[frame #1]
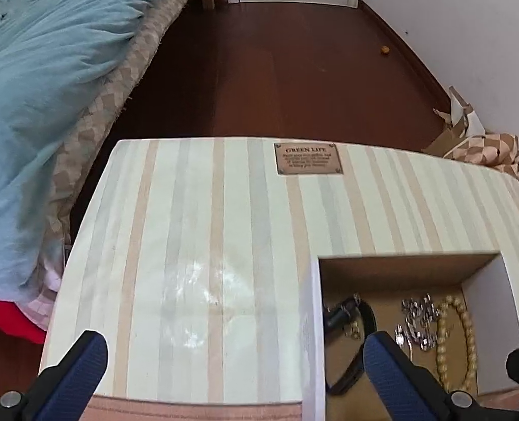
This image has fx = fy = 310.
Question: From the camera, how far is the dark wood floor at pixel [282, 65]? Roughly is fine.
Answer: The scene depth at the dark wood floor at pixel [282, 65] is 131 centimeters.

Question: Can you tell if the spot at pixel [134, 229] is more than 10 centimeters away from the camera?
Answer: yes

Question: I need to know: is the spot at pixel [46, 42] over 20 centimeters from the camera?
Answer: yes

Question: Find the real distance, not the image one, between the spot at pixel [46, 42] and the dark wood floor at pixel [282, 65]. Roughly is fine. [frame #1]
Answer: The vector from the spot at pixel [46, 42] to the dark wood floor at pixel [282, 65] has a length of 114 centimeters.

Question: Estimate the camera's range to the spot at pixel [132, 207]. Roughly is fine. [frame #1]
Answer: The estimated depth of the spot at pixel [132, 207] from the camera is 31 centimeters.

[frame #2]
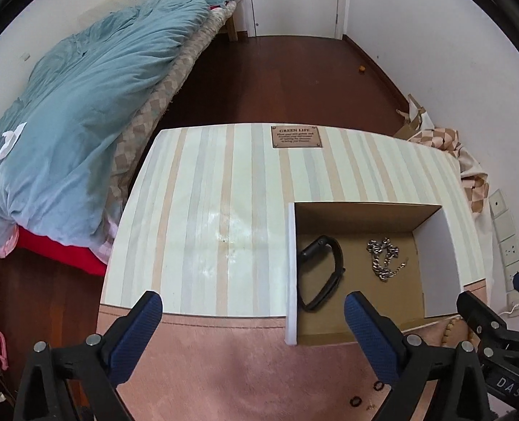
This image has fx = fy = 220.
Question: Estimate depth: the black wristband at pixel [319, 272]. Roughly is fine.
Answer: The range from the camera to the black wristband at pixel [319, 272] is 23 centimeters.

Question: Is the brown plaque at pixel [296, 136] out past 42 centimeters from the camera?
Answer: no

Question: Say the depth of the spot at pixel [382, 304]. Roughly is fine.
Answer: The camera sees the spot at pixel [382, 304] at a depth of 20 centimeters.

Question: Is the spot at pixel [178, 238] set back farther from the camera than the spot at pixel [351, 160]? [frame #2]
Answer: no

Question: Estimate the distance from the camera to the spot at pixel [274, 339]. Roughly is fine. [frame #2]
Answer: Along the camera's viewing axis, the spot at pixel [274, 339] is 20 centimeters out.

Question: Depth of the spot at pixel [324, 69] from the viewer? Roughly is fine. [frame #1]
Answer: Along the camera's viewing axis, the spot at pixel [324, 69] is 130 centimeters out.

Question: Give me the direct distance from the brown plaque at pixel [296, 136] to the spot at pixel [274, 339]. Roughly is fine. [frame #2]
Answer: The real-world distance between the brown plaque at pixel [296, 136] and the spot at pixel [274, 339] is approximately 28 centimeters.

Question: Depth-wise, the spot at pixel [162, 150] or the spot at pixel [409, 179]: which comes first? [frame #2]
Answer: The spot at pixel [162, 150] and the spot at pixel [409, 179] differ in depth, and the closer of them is the spot at pixel [409, 179].

